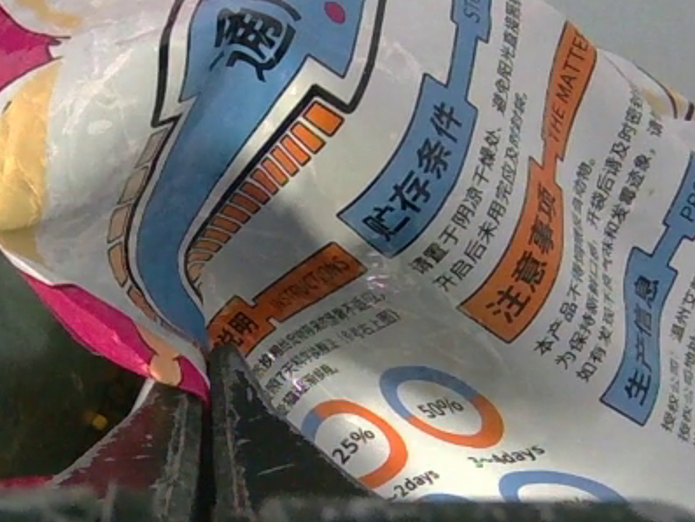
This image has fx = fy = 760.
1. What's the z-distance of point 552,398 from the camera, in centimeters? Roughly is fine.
14 cm
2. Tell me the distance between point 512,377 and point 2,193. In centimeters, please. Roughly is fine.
9 cm
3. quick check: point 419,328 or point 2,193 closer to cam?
Point 2,193
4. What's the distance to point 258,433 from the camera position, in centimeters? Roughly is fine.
10 cm
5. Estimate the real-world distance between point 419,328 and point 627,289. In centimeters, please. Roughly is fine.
4 cm
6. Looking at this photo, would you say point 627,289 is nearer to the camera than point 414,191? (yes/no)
No
